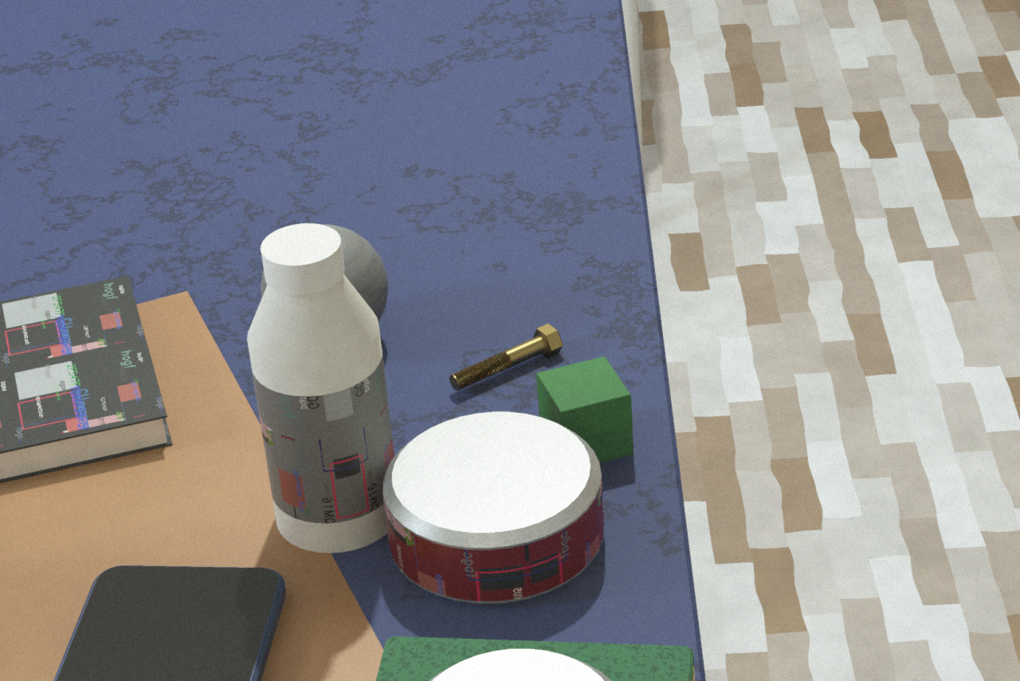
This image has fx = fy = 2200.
- Give the depth of the bolt near x=510, y=357 relative to the camera. Report lengths in centimetres. Leave out the unit.
= 96.2
- From the camera's viewpoint, is the cube near x=589, y=405 closer in than the surface at x=678, y=659? Answer yes or no.
= no
- Depth estimate for the bottle near x=319, y=394, please. Report lengths in centimetres. Leave out the unit.
= 82.9
- Figure out whether the can near x=494, y=507 or the surface at x=840, y=179 is nearer the camera.
= can near x=494, y=507
- How far away from the viewer does the surface at x=25, y=103 sit (centimetres)? Leave out the unit.
= 121.7
- Out of the surface at x=623, y=79 and the surface at x=523, y=436, which is closer in?
= surface at x=523, y=436
- Where along the depth axis is the surface at x=559, y=442, counting from the camera (centimetres)? Leave out the unit.
= 86.4
- does the surface at x=371, y=364 sit further than 40 cm away from the lens
Answer yes or no.
= yes
